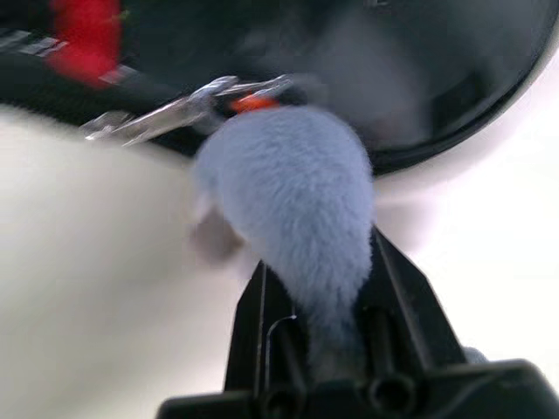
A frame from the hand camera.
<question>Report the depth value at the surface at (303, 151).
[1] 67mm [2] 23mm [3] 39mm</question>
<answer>1</answer>
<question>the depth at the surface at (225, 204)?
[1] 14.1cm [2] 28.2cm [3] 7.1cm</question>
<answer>3</answer>
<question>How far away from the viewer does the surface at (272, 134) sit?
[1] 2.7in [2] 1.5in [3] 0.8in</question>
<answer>1</answer>
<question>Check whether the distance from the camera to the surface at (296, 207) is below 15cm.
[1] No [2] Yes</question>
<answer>2</answer>
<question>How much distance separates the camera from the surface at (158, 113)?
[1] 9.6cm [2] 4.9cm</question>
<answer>1</answer>
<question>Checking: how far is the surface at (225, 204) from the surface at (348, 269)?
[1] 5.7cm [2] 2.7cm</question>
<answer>2</answer>
